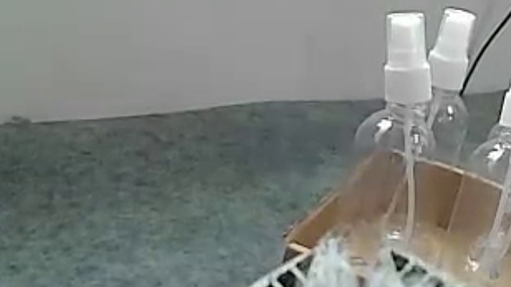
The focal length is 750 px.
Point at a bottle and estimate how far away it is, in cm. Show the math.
Pixel: (448, 60)
Opposite edges: (443, 160), (455, 8)
Apparent size = sqrt((455 - 443)^2 + (160 - 8)^2) = 152 px
True size ≈ 8.4 cm
Depth = focal length * true size / apparent size = 750 * 8.4 / 152 = 41.4 cm
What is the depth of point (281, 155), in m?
0.53
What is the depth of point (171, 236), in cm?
40.3
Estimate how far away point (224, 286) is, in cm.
37.4
